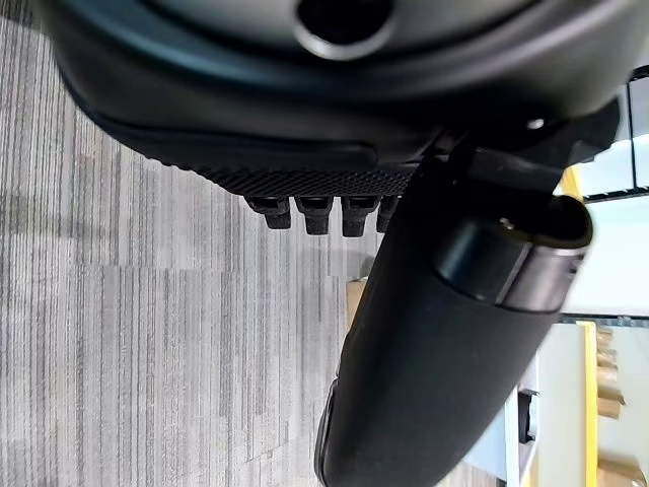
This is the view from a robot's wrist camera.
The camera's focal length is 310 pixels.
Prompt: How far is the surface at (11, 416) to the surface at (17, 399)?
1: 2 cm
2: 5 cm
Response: 1: 2 cm

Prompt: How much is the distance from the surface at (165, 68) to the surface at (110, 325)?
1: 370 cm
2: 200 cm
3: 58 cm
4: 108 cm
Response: 3: 58 cm

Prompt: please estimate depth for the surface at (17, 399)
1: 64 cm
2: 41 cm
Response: 2: 41 cm

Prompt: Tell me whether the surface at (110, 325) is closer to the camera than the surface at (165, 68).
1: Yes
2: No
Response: 2: No

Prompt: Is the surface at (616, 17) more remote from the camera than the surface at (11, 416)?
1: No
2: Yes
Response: 1: No

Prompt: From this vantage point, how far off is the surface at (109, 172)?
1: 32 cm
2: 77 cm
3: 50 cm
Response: 3: 50 cm

